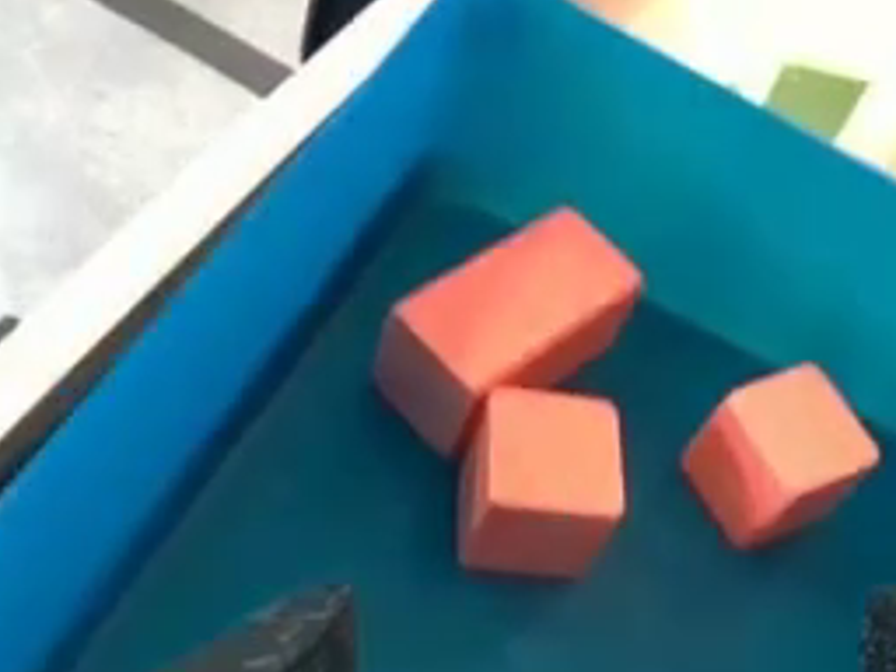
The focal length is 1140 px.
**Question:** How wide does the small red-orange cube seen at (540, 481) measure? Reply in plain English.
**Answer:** That'd be about 0.034 m.

